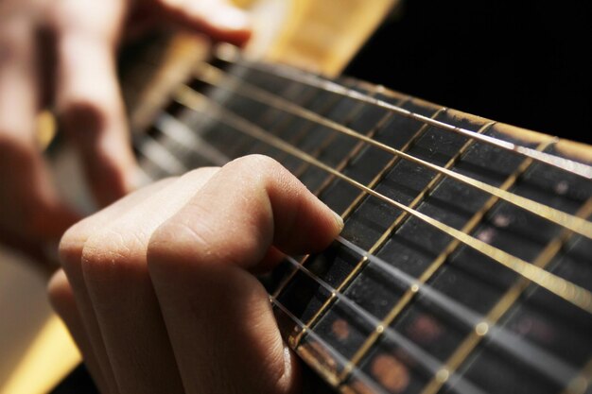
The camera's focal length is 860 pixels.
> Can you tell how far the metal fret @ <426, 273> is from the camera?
0.145 m
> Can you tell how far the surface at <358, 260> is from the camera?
0.155 m
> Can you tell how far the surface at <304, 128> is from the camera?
0.212 m
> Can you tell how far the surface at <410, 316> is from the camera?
0.142 m
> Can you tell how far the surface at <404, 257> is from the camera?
0.150 m
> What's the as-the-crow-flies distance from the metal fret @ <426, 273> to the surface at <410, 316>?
0.008 m
